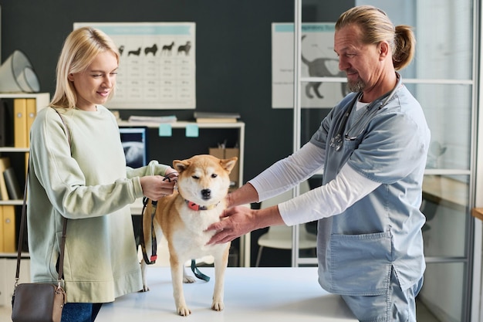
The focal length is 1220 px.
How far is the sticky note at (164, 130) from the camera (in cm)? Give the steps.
Edge pixels: (165, 123), (165, 136)
True size ~ 7.6 cm
Size in the image = 136 - 123 = 13 px
Distance from the camera = focal length * true size / size in the image = 1220 * 7.6 / 13 = 713.2 cm
